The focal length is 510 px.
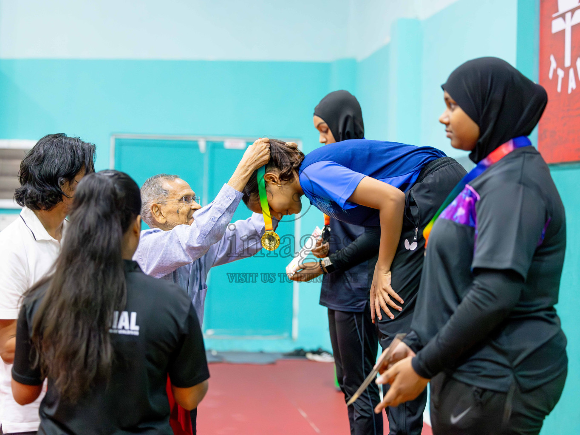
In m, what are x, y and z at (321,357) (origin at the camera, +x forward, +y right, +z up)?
(5.09, 0.31, -1.39)

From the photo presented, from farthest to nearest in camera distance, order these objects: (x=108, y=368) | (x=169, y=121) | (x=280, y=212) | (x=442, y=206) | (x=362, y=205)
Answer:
1. (x=169, y=121)
2. (x=280, y=212)
3. (x=362, y=205)
4. (x=442, y=206)
5. (x=108, y=368)

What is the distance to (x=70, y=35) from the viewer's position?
5257mm

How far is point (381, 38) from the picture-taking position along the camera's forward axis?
14.9ft

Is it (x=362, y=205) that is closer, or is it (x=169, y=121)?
(x=362, y=205)

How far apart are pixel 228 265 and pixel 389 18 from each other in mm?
2767

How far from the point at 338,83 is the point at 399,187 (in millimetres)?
3696

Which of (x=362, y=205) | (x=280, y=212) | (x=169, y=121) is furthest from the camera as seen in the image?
(x=169, y=121)

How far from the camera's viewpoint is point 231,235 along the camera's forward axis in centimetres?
214

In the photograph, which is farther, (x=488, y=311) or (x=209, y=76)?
(x=209, y=76)

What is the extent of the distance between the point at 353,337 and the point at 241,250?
0.69 metres

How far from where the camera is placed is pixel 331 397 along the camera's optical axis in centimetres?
397

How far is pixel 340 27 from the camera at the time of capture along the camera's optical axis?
17.8 ft

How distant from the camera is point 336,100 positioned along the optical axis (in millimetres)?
2667

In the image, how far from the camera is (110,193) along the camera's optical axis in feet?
3.82

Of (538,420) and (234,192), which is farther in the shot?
(234,192)

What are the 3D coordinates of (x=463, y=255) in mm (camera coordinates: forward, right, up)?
(1210, 411, -89)

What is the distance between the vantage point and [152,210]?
210cm

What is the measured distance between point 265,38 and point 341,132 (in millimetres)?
3147

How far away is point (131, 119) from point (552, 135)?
4.08 meters

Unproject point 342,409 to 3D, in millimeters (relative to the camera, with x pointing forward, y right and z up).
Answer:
(3693, 377, -1387)

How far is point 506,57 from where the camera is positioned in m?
2.72

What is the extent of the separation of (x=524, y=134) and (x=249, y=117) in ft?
14.2
